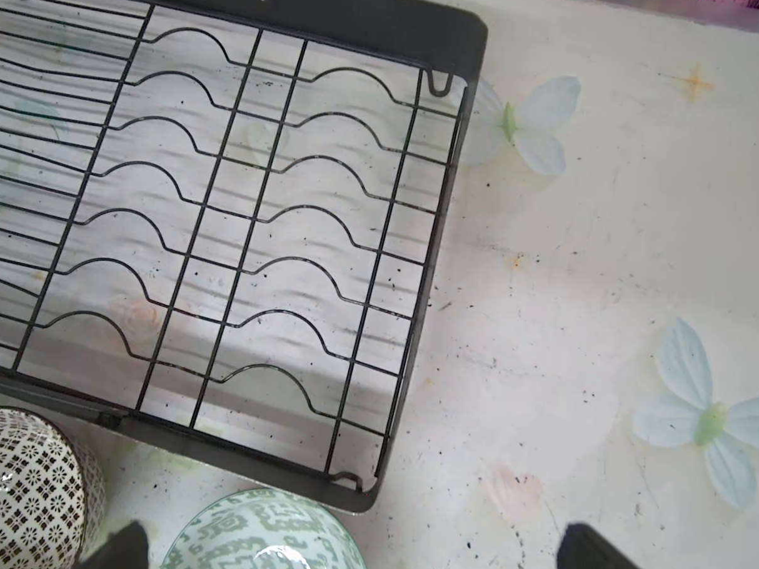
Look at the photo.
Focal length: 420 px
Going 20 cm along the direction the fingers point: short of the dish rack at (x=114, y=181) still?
Yes.
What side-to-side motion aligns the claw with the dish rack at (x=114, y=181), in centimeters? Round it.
18 cm left, more or less.
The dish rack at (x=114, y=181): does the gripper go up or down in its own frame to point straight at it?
Shift up.
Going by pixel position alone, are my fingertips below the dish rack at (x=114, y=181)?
Yes.
